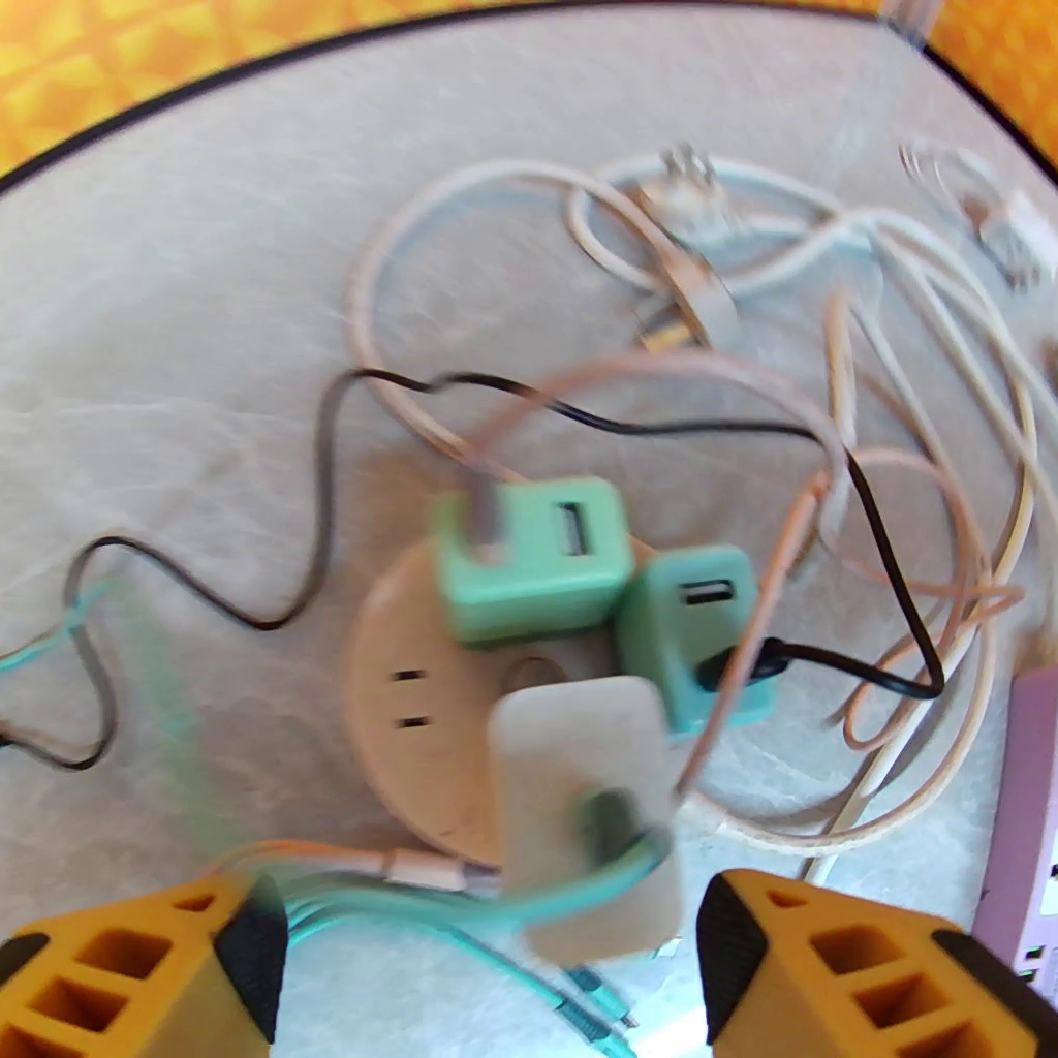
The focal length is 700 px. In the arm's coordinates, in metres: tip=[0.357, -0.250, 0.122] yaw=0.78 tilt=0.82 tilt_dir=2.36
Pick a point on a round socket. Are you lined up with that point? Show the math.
Round socket: at (405, 764)
Going straight down, the gripper lands at: (439, 838)
Offset right in the image ≈ -0.009 m
Offset up in the image ≈ 0.020 m
Image right, in the arm's axes = (cos(yaw), sin(yaw)) = (cos(0.78), sin(0.78)) = (0.711, 0.703)
Image up, in the arm's axes = (-sin(yaw), cos(yaw)) = (-0.703, 0.711)
Move = offset right · image right + offset up · image up = -0.009 · (0.711, 0.703) + 0.020 · (-0.703, 0.711) = (-0.020, 0.008) m
New position = tip + move = (0.357, -0.250) + (-0.020, 0.008) = (0.337, -0.242) m
Length of the move = √((-0.020)² + 0.008²) = 0.022 m
Lined up (within 0.02 m)? 0.022 ≥ 0.02, so no
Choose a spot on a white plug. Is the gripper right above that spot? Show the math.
White plug: at (581, 785)
Going straight down, the gripper lands at: (439, 838)
Offset right in the image ≈ 0.026 m
Offset up in the image ≈ 0.012 m
Image right, in the arm's axes = (cos(yaw), sin(yaw)) = (cos(0.78), sin(0.78)) = (0.711, 0.703)
Image up, in the arm's axes = (-sin(yaw), cos(yaw)) = (-0.703, 0.711)
Move = offset right · image right + offset up · image up = 0.026 · (0.711, 0.703) + 0.012 · (-0.703, 0.711) = (0.010, 0.027) m
New position = tip + move = (0.357, -0.250) + (0.010, 0.027) = (0.367, -0.223) m
Length of the move = √(0.010² + 0.027²) = 0.029 m
Lined up (within 0.02 m)? 0.029 ≥ 0.02, so no
